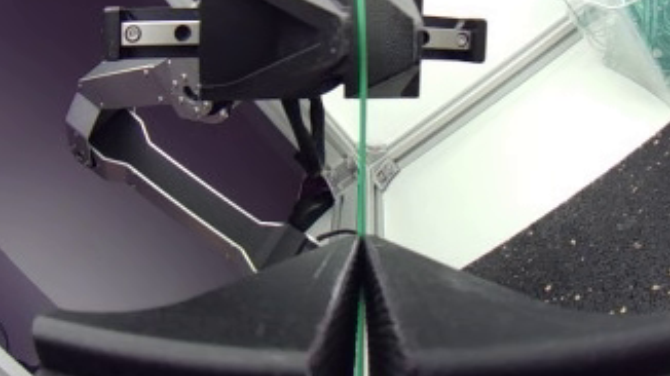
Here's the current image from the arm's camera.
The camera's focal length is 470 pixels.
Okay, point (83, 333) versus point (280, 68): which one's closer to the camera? Point (83, 333).
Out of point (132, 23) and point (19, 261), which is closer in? Point (132, 23).
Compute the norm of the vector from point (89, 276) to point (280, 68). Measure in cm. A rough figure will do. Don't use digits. One hundred fifty-three centimetres.
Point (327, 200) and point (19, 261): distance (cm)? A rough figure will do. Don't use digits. One hundred three centimetres.
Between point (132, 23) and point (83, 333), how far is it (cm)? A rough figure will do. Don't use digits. Fifteen centimetres.
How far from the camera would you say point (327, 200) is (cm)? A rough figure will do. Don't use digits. Ninety-three centimetres.
